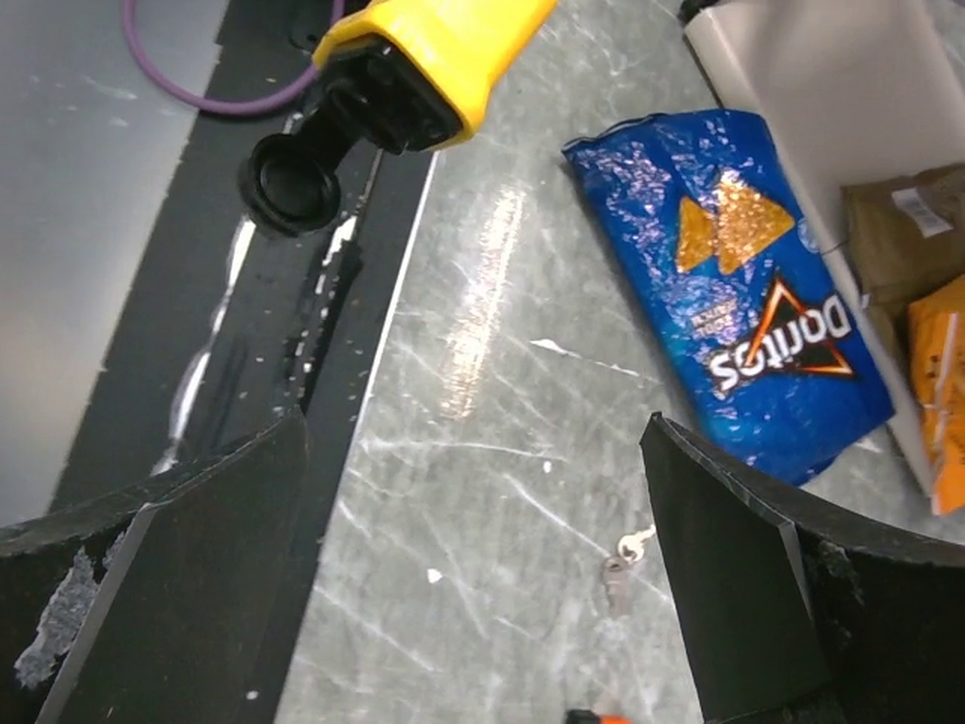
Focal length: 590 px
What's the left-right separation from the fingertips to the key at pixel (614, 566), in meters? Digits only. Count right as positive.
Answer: +0.091
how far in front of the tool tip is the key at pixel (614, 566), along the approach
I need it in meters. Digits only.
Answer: 0.076
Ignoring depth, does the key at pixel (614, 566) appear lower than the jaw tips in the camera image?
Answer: yes
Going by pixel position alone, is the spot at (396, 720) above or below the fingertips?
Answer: below
